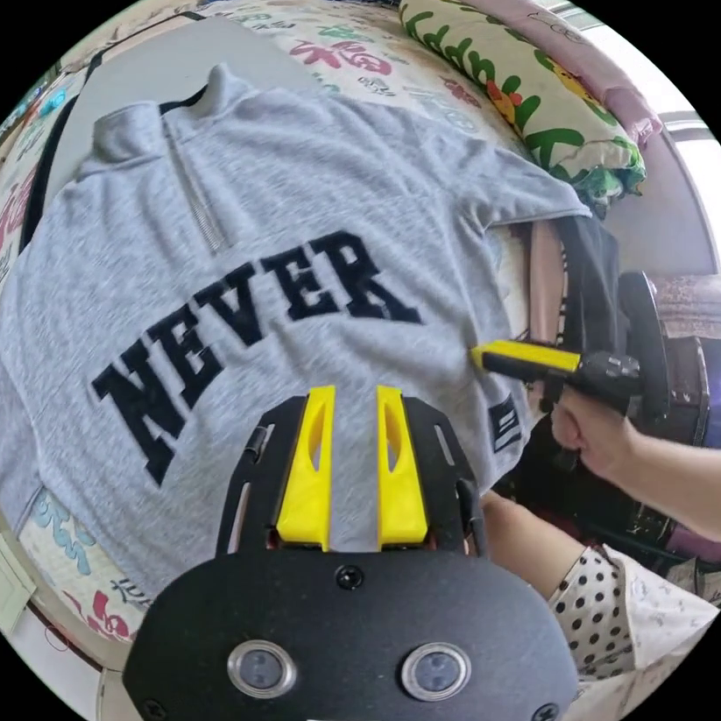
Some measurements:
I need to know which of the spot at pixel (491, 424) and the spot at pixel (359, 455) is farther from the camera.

the spot at pixel (491, 424)

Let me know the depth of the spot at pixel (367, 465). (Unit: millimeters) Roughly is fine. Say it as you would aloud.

two hundred ninety-four millimetres

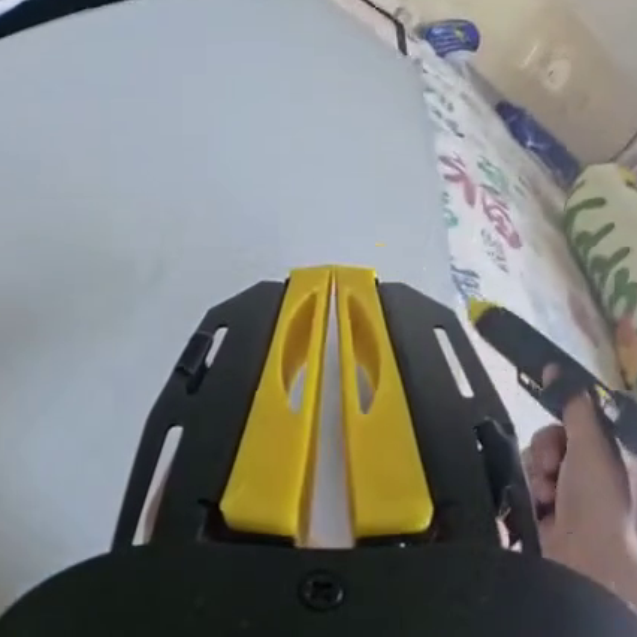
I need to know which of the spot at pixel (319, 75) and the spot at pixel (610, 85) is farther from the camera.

the spot at pixel (610, 85)

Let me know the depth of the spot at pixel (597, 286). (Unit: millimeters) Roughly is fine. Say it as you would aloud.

one thousand forty-seven millimetres

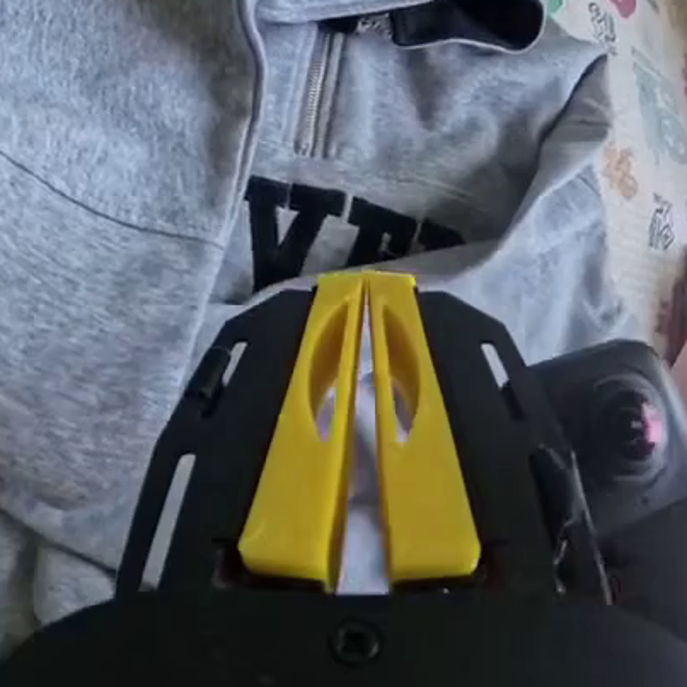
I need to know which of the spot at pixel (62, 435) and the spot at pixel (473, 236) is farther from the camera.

the spot at pixel (473, 236)

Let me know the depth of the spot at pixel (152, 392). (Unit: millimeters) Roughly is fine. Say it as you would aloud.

two hundred twenty-five millimetres

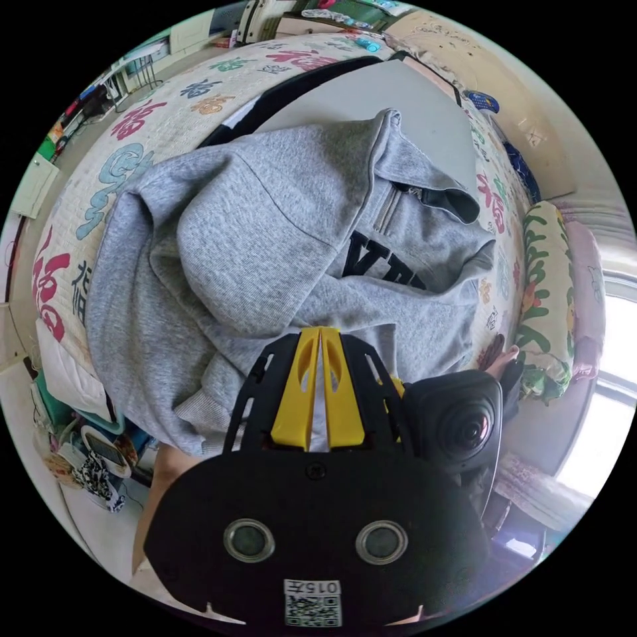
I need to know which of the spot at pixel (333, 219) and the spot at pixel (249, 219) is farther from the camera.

the spot at pixel (333, 219)

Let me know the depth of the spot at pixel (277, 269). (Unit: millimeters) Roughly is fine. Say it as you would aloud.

one hundred ninety-six millimetres

